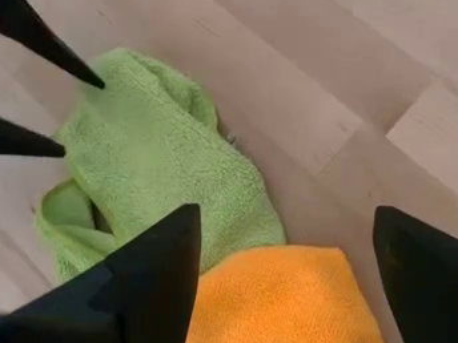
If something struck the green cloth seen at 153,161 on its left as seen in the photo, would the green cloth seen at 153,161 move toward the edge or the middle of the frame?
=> the middle
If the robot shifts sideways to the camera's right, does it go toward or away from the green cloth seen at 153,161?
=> away from
